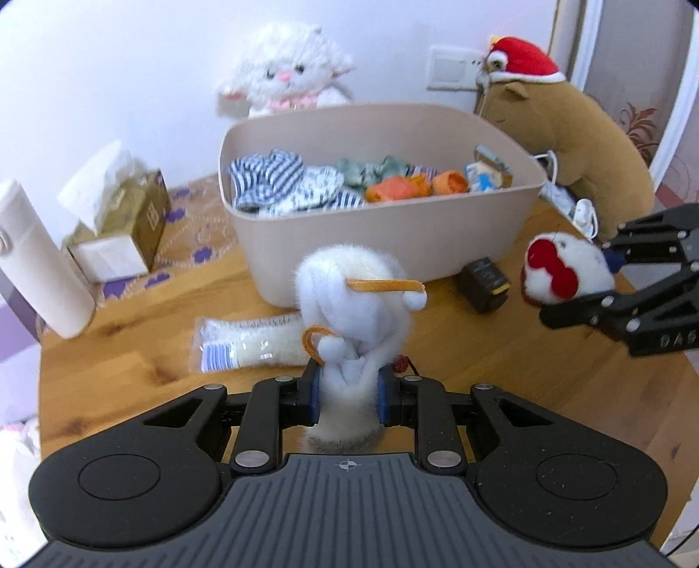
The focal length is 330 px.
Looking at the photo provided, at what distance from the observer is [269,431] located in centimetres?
7.2

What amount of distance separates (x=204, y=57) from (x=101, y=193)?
0.742 ft

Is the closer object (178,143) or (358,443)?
(358,443)

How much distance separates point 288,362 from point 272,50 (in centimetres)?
33.3

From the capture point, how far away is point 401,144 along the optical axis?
399 millimetres

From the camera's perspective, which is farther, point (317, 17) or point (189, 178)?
point (189, 178)

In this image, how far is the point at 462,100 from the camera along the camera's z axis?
0.58 meters

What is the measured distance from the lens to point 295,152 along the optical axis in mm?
367

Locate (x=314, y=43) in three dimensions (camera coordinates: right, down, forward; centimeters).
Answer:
(-4.0, -28.9, 30.7)

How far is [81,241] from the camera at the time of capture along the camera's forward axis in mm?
269

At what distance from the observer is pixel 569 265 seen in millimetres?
153

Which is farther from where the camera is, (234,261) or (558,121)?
(558,121)

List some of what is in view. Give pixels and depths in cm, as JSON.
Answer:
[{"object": "beige container", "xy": [385, 232], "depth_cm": 23.1}, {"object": "lamb plush", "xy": [288, 79], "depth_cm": 31.7}, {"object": "cat", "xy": [564, 271], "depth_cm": 15.4}, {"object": "tissue box", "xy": [118, 227], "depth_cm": 28.4}, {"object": "brown plush", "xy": [568, 131], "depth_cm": 44.6}, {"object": "small black box", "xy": [483, 284], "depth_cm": 28.5}]

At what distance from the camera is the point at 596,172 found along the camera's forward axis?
45.1cm

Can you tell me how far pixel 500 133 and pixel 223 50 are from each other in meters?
0.37

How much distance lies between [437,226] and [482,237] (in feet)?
0.21

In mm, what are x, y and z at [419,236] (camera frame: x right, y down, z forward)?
(55, -39, 246)

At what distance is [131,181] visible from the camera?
1.087ft
